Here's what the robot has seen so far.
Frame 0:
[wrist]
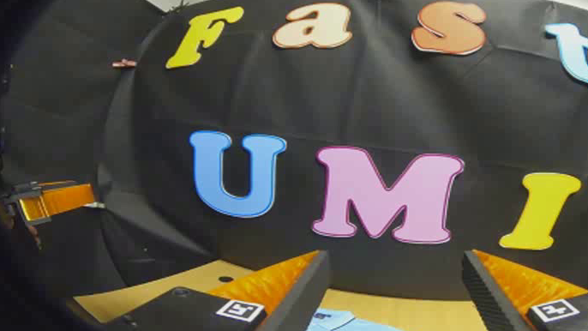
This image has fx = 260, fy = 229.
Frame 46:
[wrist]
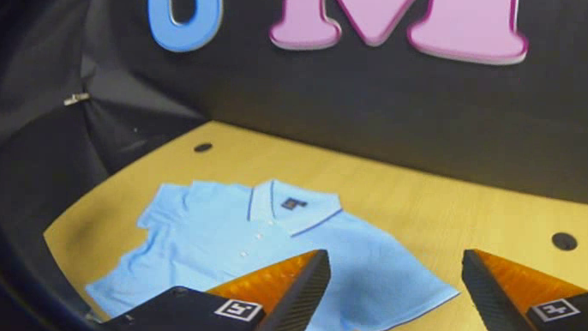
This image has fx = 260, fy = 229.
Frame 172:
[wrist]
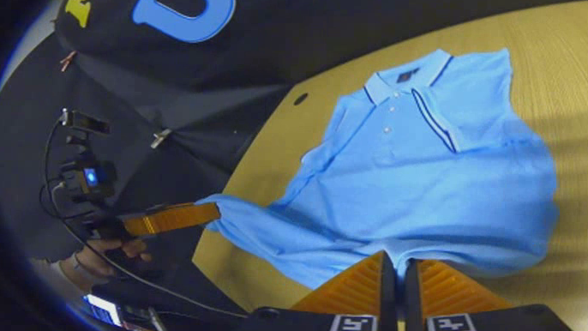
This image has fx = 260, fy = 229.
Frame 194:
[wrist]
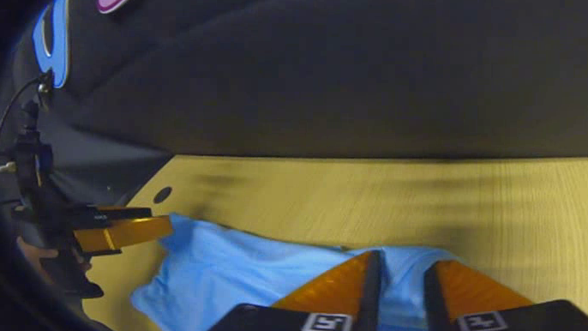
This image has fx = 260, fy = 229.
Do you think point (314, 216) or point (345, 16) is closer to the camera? point (345, 16)
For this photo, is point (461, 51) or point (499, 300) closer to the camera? point (499, 300)
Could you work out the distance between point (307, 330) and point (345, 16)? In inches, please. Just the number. 7.1
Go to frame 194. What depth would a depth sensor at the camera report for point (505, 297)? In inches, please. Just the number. 2.5
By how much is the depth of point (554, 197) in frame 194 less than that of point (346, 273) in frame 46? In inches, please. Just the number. 7.8
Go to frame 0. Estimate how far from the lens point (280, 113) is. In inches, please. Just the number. 26.7
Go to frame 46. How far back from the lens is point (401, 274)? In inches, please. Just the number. 13.0
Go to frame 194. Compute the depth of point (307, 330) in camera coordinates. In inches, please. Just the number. 2.7
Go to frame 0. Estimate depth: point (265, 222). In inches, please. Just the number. 29.5
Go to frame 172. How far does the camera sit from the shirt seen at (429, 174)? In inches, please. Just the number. 9.8
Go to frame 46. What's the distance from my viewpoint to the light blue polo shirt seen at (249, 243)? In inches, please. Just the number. 16.5
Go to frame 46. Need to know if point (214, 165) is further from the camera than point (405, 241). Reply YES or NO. YES
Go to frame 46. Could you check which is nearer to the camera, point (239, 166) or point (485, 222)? point (485, 222)
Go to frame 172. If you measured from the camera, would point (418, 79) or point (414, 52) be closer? point (418, 79)
